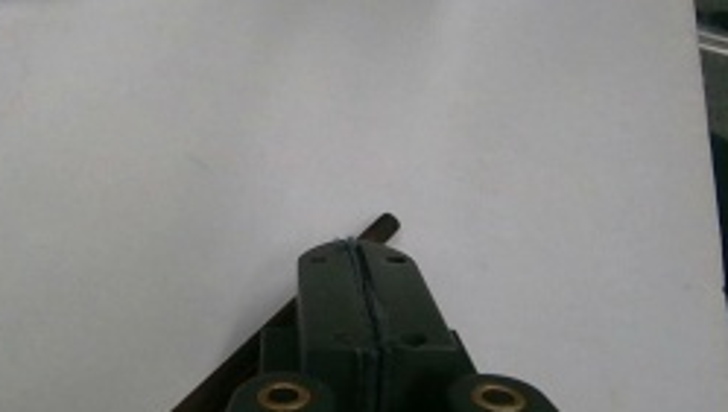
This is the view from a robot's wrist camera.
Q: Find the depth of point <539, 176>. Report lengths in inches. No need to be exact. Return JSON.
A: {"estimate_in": 6}
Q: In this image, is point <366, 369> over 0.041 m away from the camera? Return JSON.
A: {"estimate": true}
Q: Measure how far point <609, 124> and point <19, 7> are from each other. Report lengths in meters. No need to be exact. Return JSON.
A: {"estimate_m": 0.14}
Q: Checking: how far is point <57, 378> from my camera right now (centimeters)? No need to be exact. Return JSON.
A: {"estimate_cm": 10}
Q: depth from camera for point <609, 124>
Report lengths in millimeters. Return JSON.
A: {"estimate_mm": 152}
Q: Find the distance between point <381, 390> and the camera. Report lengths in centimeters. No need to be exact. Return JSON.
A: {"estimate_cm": 6}
